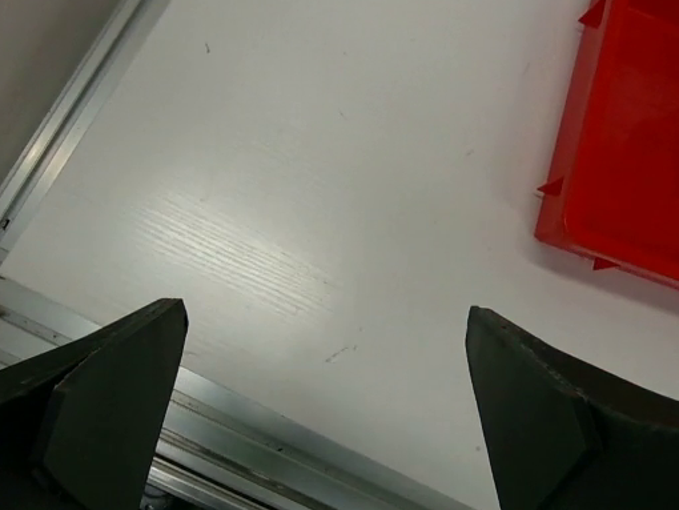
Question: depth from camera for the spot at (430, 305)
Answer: 43.7 cm.

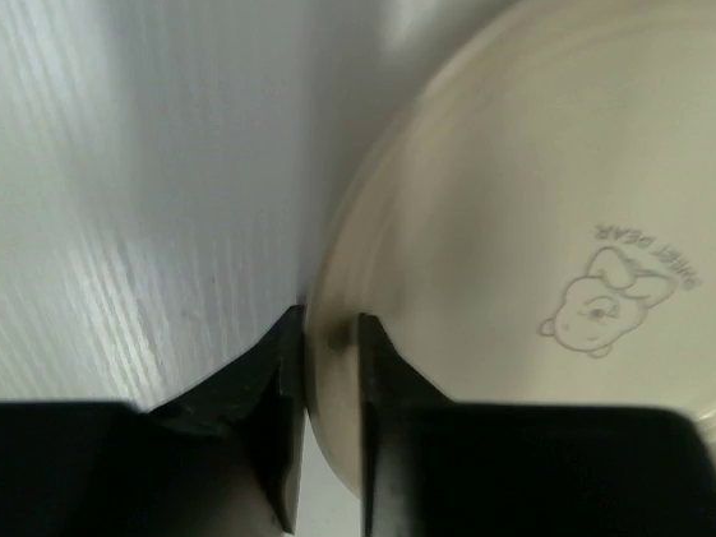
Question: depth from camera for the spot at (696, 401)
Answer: 18.3 cm.

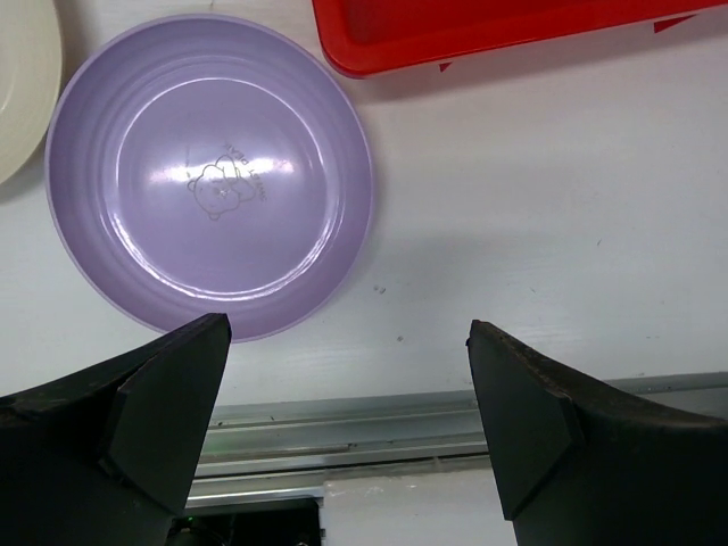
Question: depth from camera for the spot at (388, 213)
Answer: 30.9 cm.

